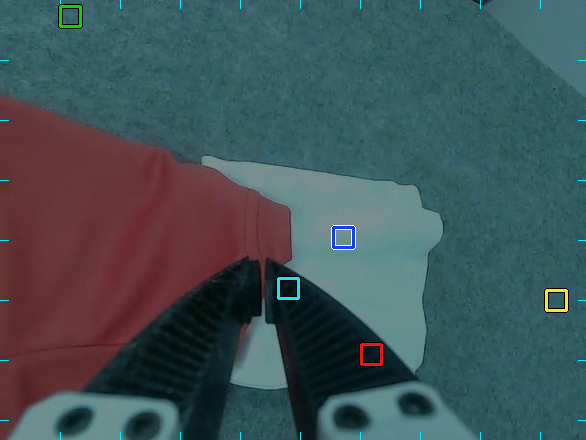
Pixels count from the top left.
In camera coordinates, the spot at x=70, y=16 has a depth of 10.7 inches.
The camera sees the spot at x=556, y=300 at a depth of 14.6 inches.
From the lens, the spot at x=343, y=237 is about 11.2 inches away.
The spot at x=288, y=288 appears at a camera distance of 4.7 inches.
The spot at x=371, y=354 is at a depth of 3.6 inches.
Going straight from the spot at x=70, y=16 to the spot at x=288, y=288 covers 10.1 inches.
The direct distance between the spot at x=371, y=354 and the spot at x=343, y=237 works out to 7.7 inches.
